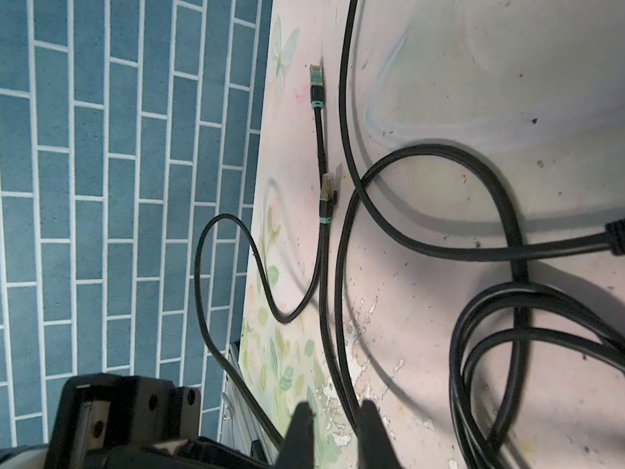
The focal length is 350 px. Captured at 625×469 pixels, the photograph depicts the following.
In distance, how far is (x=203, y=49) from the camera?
1.747ft

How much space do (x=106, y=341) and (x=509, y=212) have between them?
25.48 inches

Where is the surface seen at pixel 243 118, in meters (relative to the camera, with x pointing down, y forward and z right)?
(-0.183, 0.588, -0.115)

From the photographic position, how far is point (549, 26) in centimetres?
14.5

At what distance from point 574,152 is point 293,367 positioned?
1.156 ft

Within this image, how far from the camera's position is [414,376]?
22.6cm

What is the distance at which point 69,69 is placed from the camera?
1.566 ft

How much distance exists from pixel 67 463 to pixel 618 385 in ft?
0.643

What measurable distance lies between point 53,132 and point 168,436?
0.493m

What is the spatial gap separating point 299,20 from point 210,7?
19.6 cm

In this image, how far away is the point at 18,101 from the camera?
0.468 meters

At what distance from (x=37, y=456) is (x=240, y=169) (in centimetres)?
52.4

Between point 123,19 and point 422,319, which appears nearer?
point 422,319

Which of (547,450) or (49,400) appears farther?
(49,400)

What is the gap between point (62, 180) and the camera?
514mm

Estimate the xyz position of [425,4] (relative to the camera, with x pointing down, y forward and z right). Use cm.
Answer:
(-14.0, 21.6, 7.4)

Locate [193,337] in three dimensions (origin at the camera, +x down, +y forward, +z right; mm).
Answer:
(179, 668, -219)

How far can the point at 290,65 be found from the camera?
42.6cm

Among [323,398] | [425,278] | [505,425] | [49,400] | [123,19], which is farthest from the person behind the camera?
[49,400]

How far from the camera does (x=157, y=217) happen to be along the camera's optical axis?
1.904 feet

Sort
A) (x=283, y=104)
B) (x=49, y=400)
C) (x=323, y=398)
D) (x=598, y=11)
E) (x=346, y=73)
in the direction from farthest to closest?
(x=49, y=400)
(x=283, y=104)
(x=323, y=398)
(x=346, y=73)
(x=598, y=11)

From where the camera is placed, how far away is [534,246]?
0.141m

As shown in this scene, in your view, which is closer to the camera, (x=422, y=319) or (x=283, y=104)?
(x=422, y=319)
